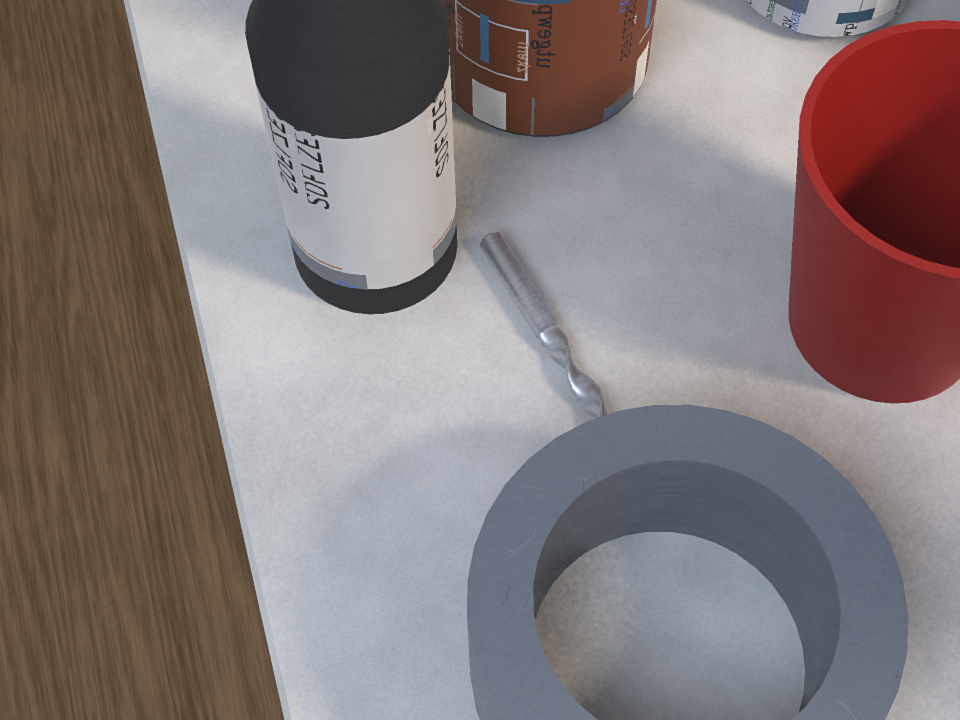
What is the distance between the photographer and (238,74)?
508 millimetres

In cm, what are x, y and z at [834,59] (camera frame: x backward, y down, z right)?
(-39.3, -8.1, 9.5)

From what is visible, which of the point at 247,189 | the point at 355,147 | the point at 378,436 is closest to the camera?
the point at 355,147

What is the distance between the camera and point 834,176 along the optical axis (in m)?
0.432

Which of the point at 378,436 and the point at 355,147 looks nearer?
the point at 355,147

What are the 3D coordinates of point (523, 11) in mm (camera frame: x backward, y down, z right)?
(-437, -104, 13)

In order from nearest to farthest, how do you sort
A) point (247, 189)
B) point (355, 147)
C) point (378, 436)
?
point (355, 147) → point (378, 436) → point (247, 189)

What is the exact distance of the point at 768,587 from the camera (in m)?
0.414

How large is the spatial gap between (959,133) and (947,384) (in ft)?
0.243

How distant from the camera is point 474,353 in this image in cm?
45.2

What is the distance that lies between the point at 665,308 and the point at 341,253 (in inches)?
4.11

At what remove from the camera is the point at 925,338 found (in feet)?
1.294

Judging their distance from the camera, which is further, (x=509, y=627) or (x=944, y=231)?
(x=944, y=231)

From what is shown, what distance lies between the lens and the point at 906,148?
433 mm

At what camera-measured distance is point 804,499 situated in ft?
1.230

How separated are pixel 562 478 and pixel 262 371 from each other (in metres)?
0.117

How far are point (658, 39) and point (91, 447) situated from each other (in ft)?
3.196

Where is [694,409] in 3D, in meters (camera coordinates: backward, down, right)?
(-0.388, 0.013, 0.057)

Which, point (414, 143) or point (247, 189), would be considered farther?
point (247, 189)

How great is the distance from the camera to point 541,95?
18.47 inches

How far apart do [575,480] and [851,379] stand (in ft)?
0.347

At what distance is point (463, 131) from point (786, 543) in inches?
7.31

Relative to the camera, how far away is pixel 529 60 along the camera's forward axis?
0.455 meters
